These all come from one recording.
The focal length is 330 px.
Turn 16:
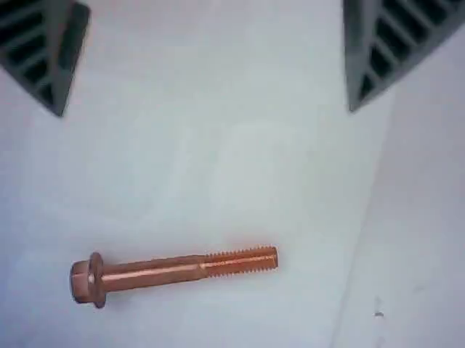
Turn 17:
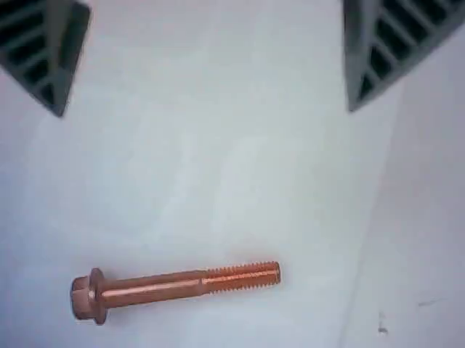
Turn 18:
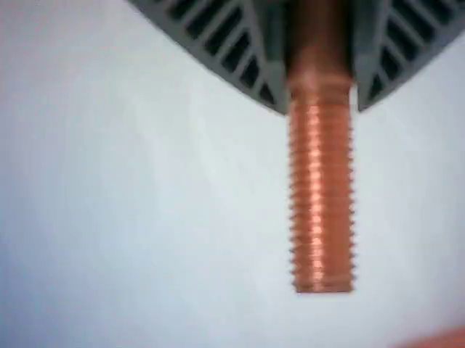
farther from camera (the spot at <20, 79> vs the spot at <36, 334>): the spot at <36, 334>
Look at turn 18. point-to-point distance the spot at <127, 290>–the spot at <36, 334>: 10.6cm
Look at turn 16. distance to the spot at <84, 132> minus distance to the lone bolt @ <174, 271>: 5.1cm
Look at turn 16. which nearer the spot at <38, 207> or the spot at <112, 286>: the spot at <112, 286>
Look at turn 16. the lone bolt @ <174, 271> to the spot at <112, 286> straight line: 4.5cm
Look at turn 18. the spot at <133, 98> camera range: 25.0cm
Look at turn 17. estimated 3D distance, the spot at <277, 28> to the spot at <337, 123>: 10.3cm
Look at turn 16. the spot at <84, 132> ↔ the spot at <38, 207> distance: 7.4cm
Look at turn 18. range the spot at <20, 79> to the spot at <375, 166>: 27.8cm
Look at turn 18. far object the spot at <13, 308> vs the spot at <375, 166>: the spot at <13, 308>
